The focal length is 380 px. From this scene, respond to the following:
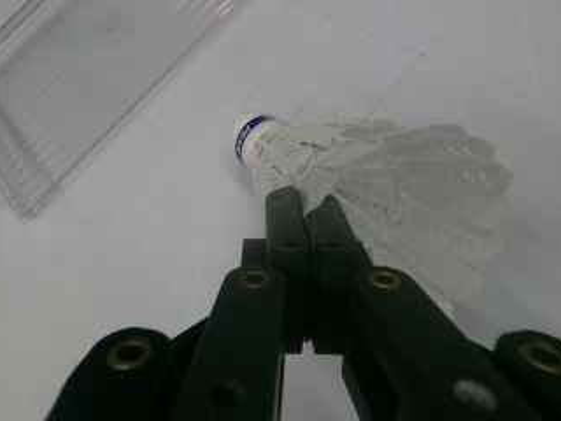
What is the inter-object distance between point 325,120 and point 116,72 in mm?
149

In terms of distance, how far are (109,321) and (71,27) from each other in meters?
0.234

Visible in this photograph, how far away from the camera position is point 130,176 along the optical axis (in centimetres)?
20.7

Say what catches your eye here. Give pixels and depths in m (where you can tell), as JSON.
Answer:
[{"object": "white shuttlecock", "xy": [388, 176], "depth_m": 0.124}, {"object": "clear plastic tray", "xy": [62, 106]}]

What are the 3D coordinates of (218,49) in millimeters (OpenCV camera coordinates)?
(-37, -96, 226)

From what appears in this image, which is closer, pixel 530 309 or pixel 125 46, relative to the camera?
pixel 530 309

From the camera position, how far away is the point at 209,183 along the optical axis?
189 mm

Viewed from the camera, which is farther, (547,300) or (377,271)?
(547,300)

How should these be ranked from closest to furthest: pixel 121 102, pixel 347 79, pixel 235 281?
pixel 235 281 → pixel 347 79 → pixel 121 102

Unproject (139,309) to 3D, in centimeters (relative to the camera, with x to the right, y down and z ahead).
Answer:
(-6.5, 4.6, 17.3)

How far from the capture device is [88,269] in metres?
0.191

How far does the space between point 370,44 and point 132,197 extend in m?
0.146

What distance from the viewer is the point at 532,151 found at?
0.150 meters

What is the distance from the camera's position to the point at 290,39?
0.695 feet

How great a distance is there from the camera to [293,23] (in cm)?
21.6

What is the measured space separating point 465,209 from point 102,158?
19.1 centimetres

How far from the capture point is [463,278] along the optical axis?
120 mm

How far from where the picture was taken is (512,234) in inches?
5.36
